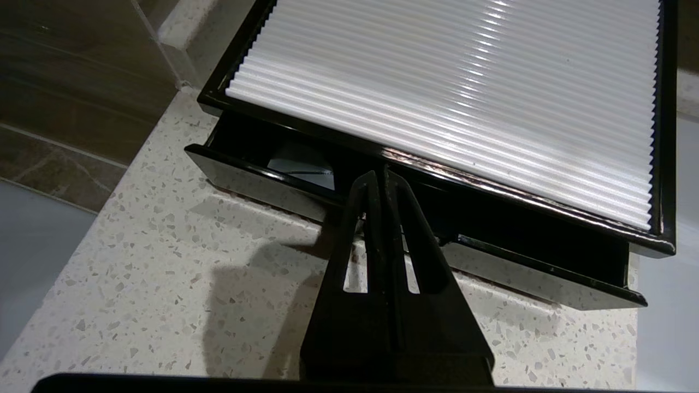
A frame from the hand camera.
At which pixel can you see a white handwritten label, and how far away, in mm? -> Not in the image
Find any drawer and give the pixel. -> (256, 177)
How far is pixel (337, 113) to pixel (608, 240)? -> 130 millimetres
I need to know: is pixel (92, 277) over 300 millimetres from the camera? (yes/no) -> No
